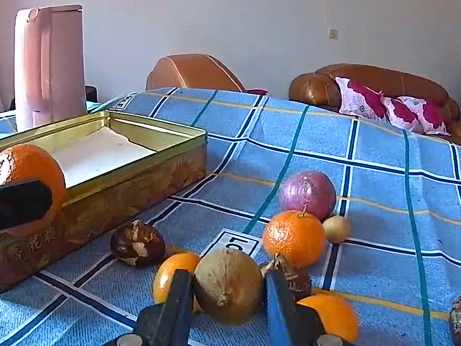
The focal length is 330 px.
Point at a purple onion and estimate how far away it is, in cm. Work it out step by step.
Pixel: (306, 195)
Edge pixels: (282, 185), (336, 201)
Size in the image = √((336 − 282)² + (201 − 185)²) = 56 px
True size ≈ 5.0 cm
Depth = focal length × true size / size in the image = 330 × 5.0 / 56 = 29.5 cm
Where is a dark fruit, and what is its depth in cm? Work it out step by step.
Pixel: (137, 244)
Edge pixels: (120, 261), (157, 230)
Size in the image = √((157 − 120)² + (261 − 230)²) = 48 px
True size ≈ 3.5 cm
Depth = focal length × true size / size in the image = 330 × 3.5 / 48 = 24.1 cm
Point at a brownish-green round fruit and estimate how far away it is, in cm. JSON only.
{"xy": [228, 287], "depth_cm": 10.9}
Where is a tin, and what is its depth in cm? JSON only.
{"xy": [93, 195], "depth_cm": 24.5}
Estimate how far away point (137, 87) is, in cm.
243.6
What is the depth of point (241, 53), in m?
2.523
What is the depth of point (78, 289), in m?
0.201
